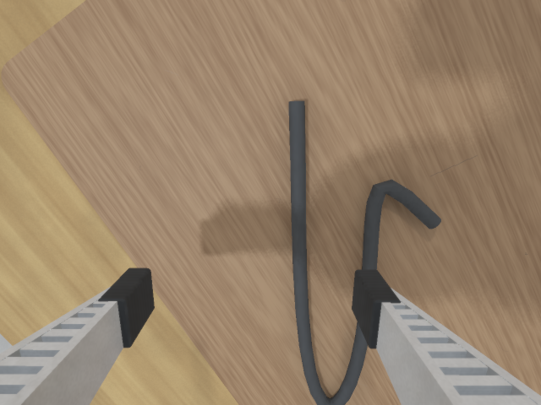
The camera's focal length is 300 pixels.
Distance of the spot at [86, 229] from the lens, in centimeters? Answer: Roughly 14.7 cm from the viewpoint.
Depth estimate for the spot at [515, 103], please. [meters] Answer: It's roughly 0.121 m from the lens.
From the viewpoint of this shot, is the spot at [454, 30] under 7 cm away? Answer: no
